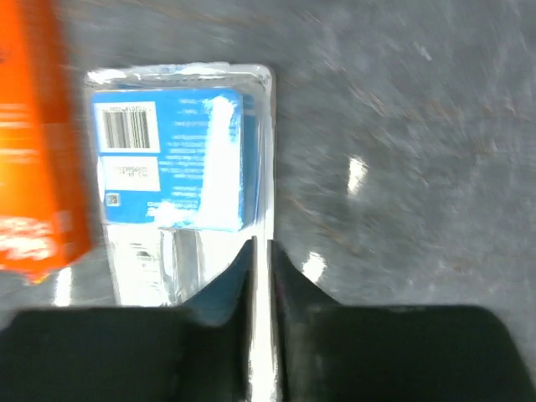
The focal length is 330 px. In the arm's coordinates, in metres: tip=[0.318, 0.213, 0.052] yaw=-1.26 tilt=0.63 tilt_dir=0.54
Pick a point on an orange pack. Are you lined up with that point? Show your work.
Orange pack: pixel (43, 222)
Spot straight below the gripper: (273, 222)
Gap right in the picture ≈ -0.127 m
Gap up in the picture ≈ 0.001 m
Picture right, in the arm's axes = (cos(yaw), sin(yaw)) = (cos(-1.26), sin(-1.26)) = (0.306, -0.952)
Picture up, in the arm's axes = (-sin(yaw), cos(yaw)) = (0.952, 0.306)
Move = gap right × picture right + gap up × picture up = -0.127 × (0.306, -0.952) + 0.001 × (0.952, 0.306) = (-0.038, 0.121) m
Goal = tip + move = (0.318, 0.213) + (-0.038, 0.121) = (0.280, 0.334) m
Distance to move = √((-0.038)² + 0.121²) = 0.127 m
Lined up (within 0.02 m)? 0.127 ≥ 0.02, so no
